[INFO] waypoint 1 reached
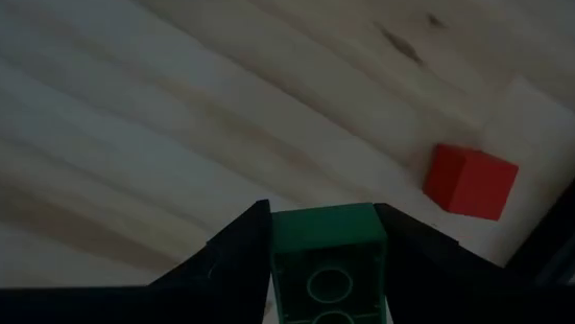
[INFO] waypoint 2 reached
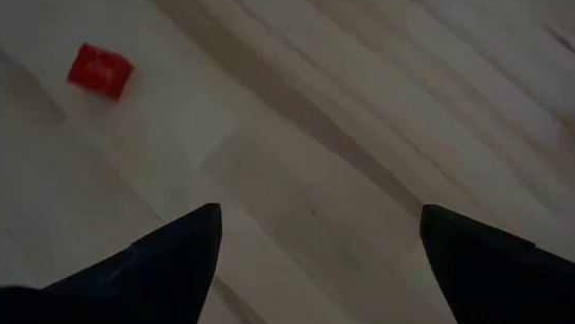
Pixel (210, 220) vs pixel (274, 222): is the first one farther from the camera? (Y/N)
N
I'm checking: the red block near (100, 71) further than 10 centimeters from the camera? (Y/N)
Y
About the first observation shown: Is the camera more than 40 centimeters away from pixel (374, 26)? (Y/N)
N
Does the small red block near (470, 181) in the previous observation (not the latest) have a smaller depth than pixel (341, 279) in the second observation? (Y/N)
Y
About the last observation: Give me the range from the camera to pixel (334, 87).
25.7 centimeters
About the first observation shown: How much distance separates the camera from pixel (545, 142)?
19.2 centimeters
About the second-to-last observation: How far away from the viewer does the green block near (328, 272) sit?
9.6 centimeters
